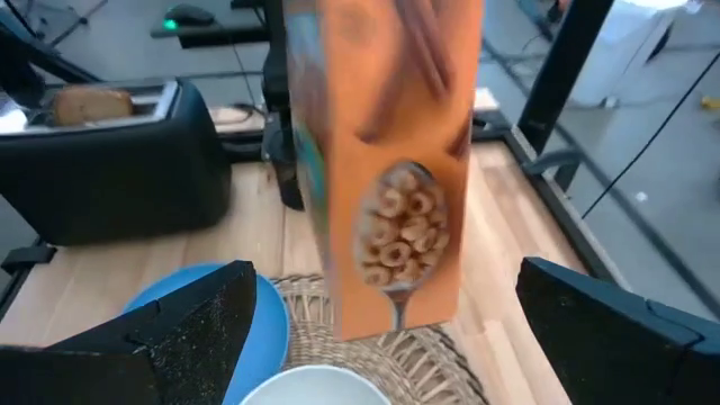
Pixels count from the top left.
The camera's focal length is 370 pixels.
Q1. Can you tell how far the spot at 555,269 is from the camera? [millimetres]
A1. I'd say 94 millimetres.

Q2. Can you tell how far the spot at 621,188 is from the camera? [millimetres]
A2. I'd say 1878 millimetres.

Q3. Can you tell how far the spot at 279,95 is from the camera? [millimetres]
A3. I'd say 542 millimetres.

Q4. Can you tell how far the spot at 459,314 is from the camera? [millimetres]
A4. I'd say 433 millimetres.

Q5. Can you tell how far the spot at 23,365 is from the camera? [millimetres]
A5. I'd say 39 millimetres.

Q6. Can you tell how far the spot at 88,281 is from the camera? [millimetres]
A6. I'd say 472 millimetres.

